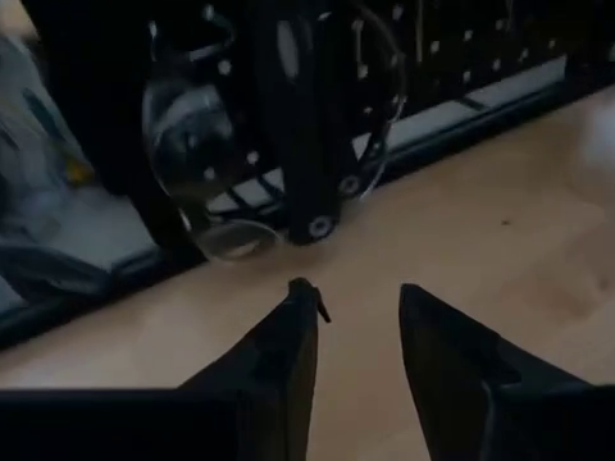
Along the camera's viewing axis, the spot at pixel 327,363 is 228mm out.
Along the camera's viewing axis, the spot at pixel 119,369 is 250mm out.
Along the camera's viewing axis, the spot at pixel 475,380 is 63mm out.
Along the camera's viewing axis, the spot at pixel 456,46 is 324mm out.
Along the camera's viewing axis, the spot at pixel 413,246 is 283mm out.
Along the camera's viewing axis, the spot at pixel 346,245 is 297mm out.
Judging by eye, the spot at pixel 63,305 is 281mm from the camera.
